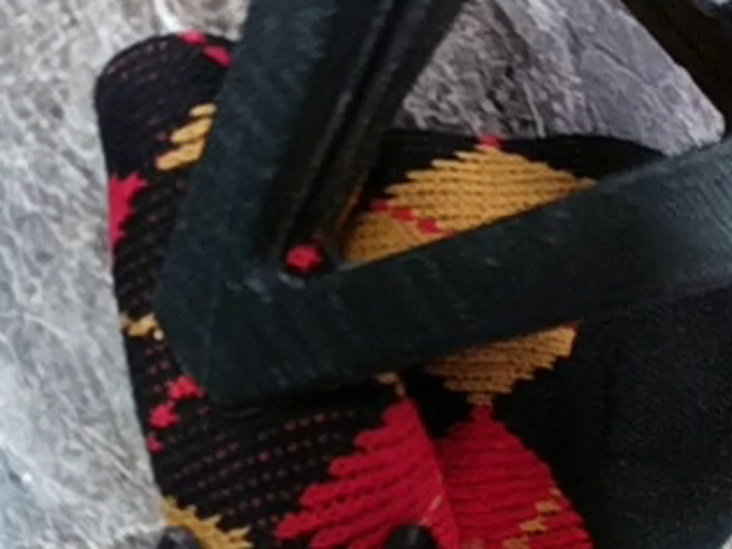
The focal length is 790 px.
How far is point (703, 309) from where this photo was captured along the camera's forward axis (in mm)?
111

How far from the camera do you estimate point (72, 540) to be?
0.097m

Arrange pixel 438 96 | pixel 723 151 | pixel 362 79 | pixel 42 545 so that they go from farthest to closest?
pixel 438 96
pixel 42 545
pixel 362 79
pixel 723 151

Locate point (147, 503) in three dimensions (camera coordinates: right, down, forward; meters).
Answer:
(-0.029, 0.031, 0.101)

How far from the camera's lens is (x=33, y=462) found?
97 mm

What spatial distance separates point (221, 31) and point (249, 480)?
2.70 inches

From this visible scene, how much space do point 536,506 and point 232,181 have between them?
59 mm

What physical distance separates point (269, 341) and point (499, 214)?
1.67 inches

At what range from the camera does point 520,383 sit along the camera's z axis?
0.102 m

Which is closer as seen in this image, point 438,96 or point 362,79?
point 362,79

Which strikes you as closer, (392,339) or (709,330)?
(392,339)

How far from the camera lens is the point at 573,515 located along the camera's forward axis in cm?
10.1

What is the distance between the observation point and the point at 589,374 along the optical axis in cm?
10.6

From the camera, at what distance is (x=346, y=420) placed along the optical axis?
78 mm

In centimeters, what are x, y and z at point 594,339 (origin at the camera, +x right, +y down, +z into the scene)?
(3.2, 0.9, 10.7)

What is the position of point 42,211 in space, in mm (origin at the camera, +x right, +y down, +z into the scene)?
(-44, -9, 102)

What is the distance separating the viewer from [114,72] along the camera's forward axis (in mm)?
98

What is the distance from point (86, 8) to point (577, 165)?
77 millimetres

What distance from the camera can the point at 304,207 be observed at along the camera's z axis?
78 mm

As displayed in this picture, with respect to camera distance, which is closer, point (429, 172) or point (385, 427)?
point (385, 427)

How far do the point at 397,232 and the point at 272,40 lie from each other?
0.039 m

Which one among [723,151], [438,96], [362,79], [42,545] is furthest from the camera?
[438,96]
